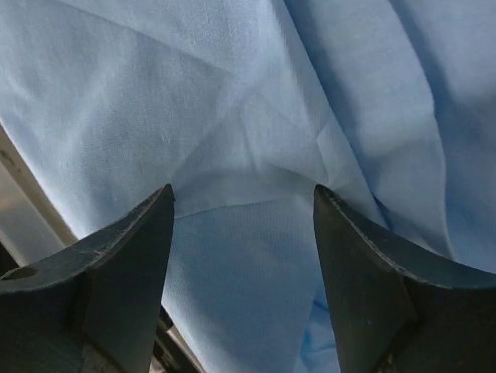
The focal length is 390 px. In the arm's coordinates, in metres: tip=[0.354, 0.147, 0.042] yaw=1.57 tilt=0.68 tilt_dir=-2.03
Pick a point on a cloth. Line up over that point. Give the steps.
Cloth: at (243, 52)
Where the gripper would land: (242, 199)
Error right in the picture ≈ -0.002 m
Error up in the picture ≈ 0.055 m
Picture right, in the arm's axes = (cos(yaw), sin(yaw)) = (cos(1.57), sin(1.57)) = (0.001, 1.000)
Picture up, in the arm's axes = (-sin(yaw), cos(yaw)) = (-1.000, 0.001)
Move = error right × picture right + error up × picture up = -0.002 × (0.001, 1.000) + 0.055 × (-1.000, 0.001) = (-0.055, -0.002) m
New position = tip + move = (0.354, 0.147) + (-0.055, -0.002) = (0.299, 0.145) m
Distance to move = √((-0.055)² + (-0.002)²) = 0.055 m
Lined up already (within 0.02 m)? 0.055 ≥ 0.02, so no
